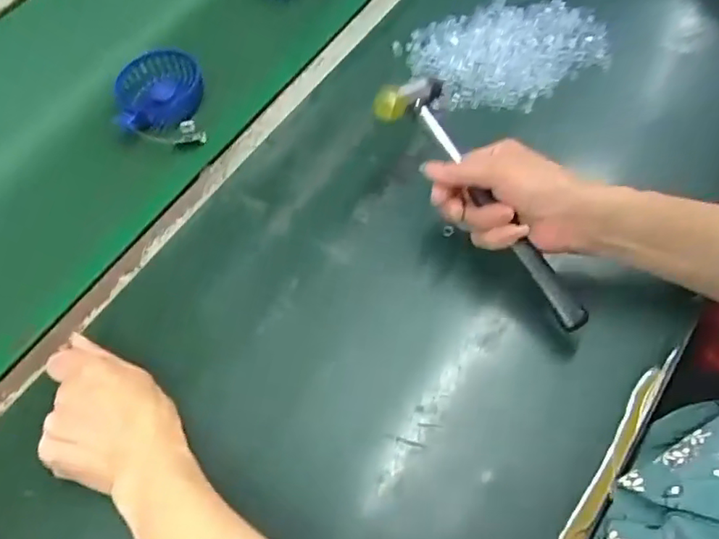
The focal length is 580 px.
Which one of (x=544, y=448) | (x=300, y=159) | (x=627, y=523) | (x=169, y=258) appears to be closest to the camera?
(x=627, y=523)

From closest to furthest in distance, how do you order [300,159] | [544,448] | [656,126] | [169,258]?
[544,448] < [169,258] < [300,159] < [656,126]

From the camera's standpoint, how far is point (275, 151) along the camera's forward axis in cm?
57.0

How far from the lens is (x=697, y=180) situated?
63.0cm

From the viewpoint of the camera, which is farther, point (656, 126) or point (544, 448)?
point (656, 126)

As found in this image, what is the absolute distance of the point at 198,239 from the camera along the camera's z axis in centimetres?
51.8

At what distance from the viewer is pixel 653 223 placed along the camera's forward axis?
407 millimetres

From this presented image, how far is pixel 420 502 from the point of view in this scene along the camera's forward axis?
446 mm

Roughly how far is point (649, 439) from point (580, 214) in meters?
0.206

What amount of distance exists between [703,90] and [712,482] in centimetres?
45.1

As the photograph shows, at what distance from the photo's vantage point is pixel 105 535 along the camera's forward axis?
1.360 ft

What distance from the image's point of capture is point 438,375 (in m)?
0.469

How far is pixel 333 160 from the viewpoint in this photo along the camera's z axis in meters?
0.557

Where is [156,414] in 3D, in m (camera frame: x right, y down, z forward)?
(-0.146, 0.104, 0.417)

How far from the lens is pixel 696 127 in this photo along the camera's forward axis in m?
0.621

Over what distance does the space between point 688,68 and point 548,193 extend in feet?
1.045

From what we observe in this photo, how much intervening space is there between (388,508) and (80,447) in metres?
0.227

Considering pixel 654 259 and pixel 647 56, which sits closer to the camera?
pixel 654 259

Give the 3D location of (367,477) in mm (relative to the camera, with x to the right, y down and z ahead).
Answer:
(6, 162, 450)

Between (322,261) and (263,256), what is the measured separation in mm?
53

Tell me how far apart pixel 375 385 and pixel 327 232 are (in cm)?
14.2

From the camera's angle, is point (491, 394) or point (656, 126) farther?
point (656, 126)

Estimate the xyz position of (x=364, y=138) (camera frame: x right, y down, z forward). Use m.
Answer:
(0.005, -0.126, 0.558)
